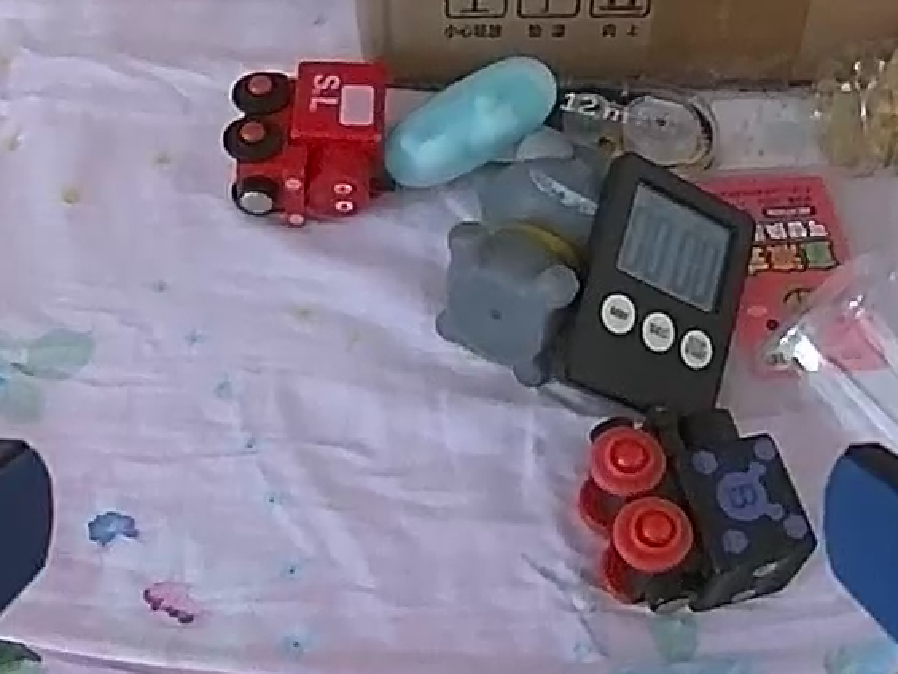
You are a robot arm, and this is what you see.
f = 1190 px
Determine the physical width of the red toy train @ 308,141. 0.048 meters
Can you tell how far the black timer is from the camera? 0.319 meters
